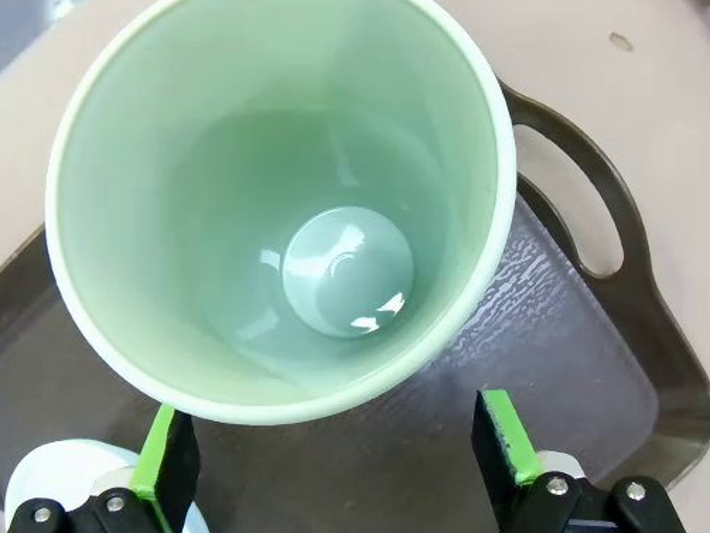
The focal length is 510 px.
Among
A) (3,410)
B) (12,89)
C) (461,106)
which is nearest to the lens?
(461,106)

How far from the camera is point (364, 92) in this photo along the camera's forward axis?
128 mm

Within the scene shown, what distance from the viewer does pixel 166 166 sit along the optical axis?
120mm

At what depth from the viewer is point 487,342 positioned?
9.18 inches

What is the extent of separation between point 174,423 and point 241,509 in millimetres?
137

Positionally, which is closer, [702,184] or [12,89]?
[702,184]

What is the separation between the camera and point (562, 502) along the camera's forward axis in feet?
0.288

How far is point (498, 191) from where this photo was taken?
81 millimetres

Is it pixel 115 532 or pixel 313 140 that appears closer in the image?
pixel 115 532

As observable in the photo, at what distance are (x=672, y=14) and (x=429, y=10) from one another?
0.268 meters

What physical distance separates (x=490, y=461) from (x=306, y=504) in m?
0.140

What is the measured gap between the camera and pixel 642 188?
239 mm

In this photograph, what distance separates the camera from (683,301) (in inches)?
9.05

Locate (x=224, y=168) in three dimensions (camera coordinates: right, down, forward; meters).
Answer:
(-0.038, -0.028, 0.143)

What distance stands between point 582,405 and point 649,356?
0.042m

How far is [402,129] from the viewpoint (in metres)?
0.135

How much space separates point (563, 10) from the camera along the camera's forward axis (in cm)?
25.4

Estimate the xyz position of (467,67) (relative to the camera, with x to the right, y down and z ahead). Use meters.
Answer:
(0.020, -0.035, 0.085)

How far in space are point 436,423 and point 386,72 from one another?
0.556ft

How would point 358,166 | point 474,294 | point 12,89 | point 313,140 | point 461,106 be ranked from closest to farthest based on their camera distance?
point 474,294 < point 461,106 < point 313,140 < point 358,166 < point 12,89

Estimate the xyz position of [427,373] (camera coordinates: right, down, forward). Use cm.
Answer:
(3.4, 5.0, 23.4)

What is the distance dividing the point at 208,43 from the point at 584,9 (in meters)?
0.245

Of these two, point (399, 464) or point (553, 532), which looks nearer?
point (553, 532)
